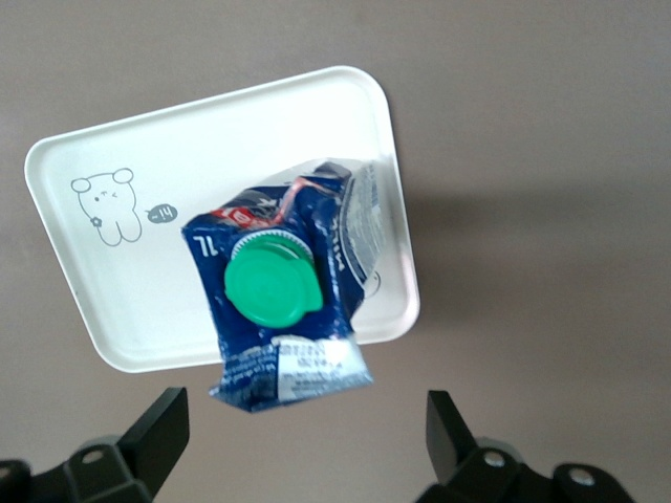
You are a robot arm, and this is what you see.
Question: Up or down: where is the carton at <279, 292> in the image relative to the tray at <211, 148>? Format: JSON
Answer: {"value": "down"}

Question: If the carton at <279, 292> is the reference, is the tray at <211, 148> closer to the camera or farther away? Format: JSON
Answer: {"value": "farther"}

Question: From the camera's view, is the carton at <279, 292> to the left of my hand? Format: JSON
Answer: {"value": true}

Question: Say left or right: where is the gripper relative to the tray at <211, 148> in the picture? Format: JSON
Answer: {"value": "right"}

